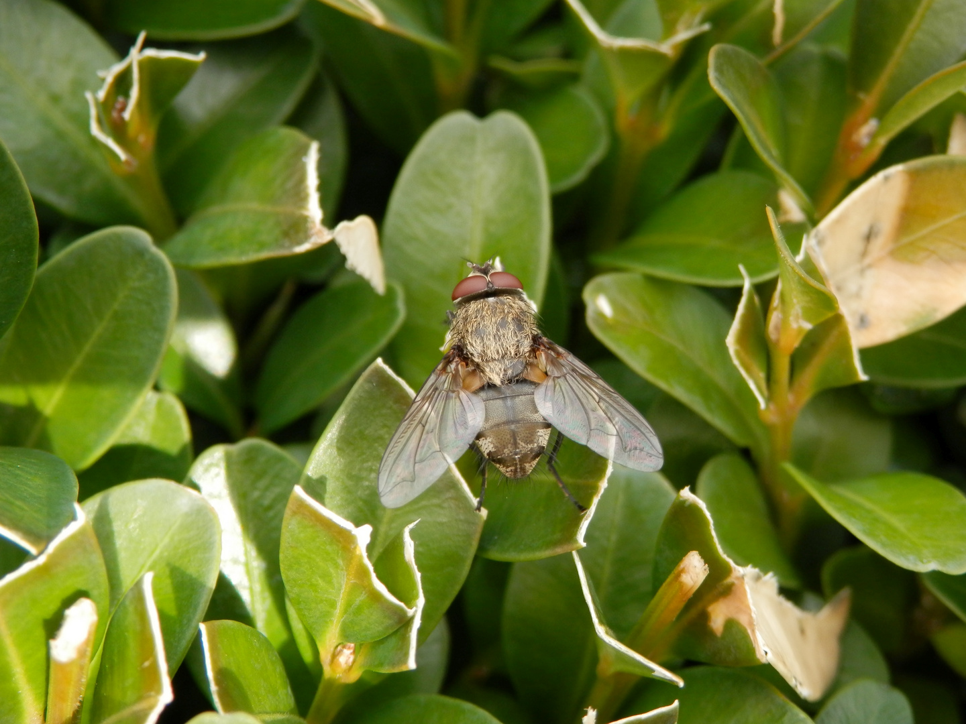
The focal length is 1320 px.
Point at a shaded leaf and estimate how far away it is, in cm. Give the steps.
Position in the image: (463, 221)
Edges: (402, 375), (510, 113)
Size in the image = sqrt((510 - 402)^2 + (375 - 113)^2) = 283 px
Physical size ≈ 1.3 cm
Distance = focal length * physical size / size in the image = 1320 * 1.3 / 283 = 6.1 cm
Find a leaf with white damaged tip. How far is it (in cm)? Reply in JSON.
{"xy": [333, 578], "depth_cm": 4.8}
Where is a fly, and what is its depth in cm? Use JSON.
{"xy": [506, 399], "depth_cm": 6.1}
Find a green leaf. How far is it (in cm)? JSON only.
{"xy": [363, 505], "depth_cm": 5.2}
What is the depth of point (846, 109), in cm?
6.1
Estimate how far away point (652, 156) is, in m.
0.065
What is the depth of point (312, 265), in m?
0.065
